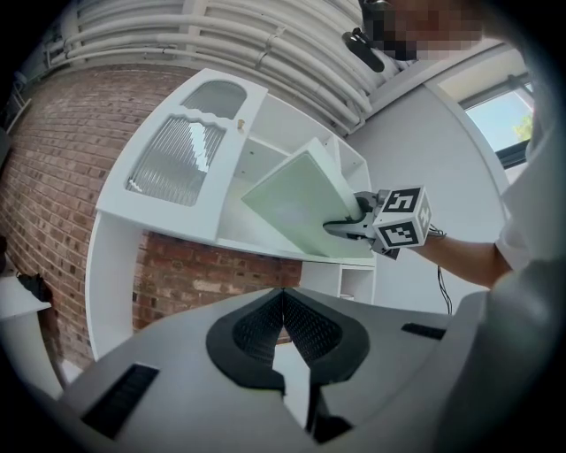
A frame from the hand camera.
The spot at pixel (263, 272): more than 500 millimetres from the lens or not?
A: No B: Yes
Answer: B
distance from camera to the spot at pixel (254, 232)?
A: 272 millimetres B: 129 millimetres C: 571 millimetres
Answer: C
Of the spot at pixel (381, 208) and the spot at pixel (171, 292), which lies nearer to the camera?
A: the spot at pixel (171, 292) B: the spot at pixel (381, 208)
Answer: B
